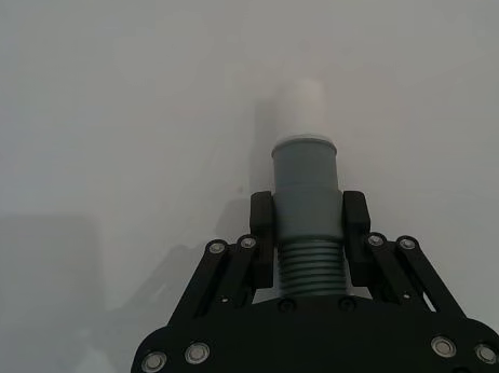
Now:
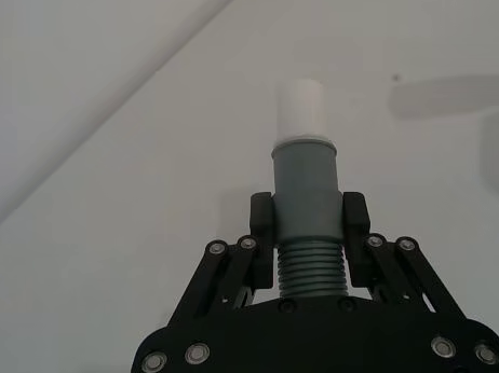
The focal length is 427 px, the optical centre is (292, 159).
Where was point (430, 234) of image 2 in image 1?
[484, 167]
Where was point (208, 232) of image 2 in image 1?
[206, 88]
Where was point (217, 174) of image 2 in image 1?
[234, 23]
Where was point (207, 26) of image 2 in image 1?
out of view
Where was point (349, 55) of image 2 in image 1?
out of view
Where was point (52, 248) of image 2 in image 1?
[0, 51]
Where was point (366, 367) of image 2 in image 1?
on the gripper
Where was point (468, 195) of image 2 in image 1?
out of view
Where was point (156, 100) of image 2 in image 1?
out of view
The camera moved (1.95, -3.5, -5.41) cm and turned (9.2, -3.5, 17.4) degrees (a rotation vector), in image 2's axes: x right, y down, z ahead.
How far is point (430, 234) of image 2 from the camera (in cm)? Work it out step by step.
Match in image 1: (484, 167)
Lens distortion: small
With the camera's turn undone = (484, 167) rotated by (-9.2, 3.5, -17.4) degrees = (521, 172)
Shift in x = 521 - 430 = 91 px
Pixels from centre = 521 - 292 = 229 px
Depth = (focal length * move right - pixels from centre * move ahead) / shift = (427 * 1.95 - 229 * (-5.41)) / 91 = (832.65 - (-1238.89)) / 91 = 2071.54 / 91 = 22.8 cm
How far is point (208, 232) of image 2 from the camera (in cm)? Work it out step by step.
Match in image 1: (206, 88)
Lens distortion: small
With the camera's turn undone = (206, 88) rotated by (-9.2, 3.5, -17.4) degrees = (226, 181)
Shift in y = 181 - 232 = -51 px
Pixels from centre = 181 - 159 = 22 px
Depth = (focal length * move down - pixels from centre * move ahead) / shift = (427 * (-3.5) - 22 * (-5.41)) / (-51) = (-1494.5 - (-119.02)) / (-51) = -1375.48 / (-51) = 27.0 cm
